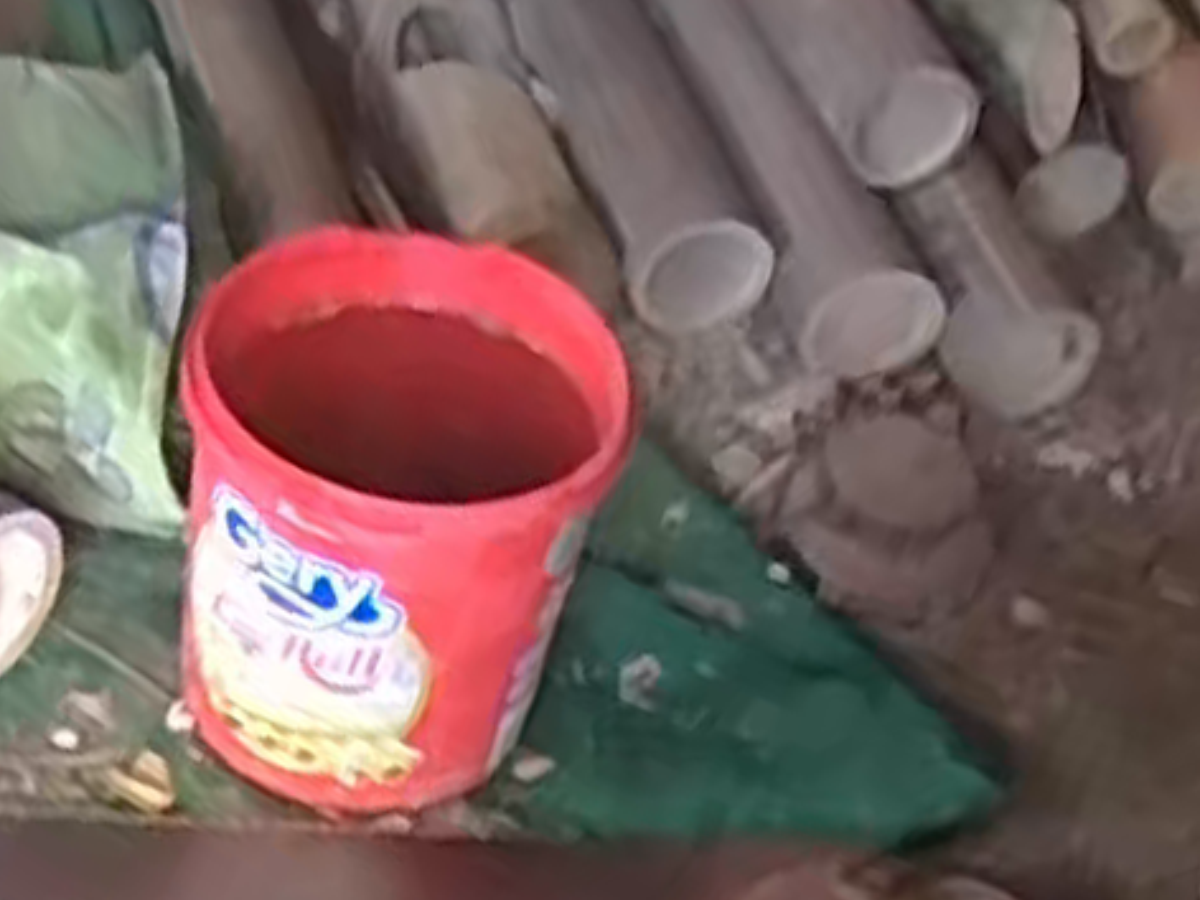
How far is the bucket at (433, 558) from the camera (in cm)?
70.3
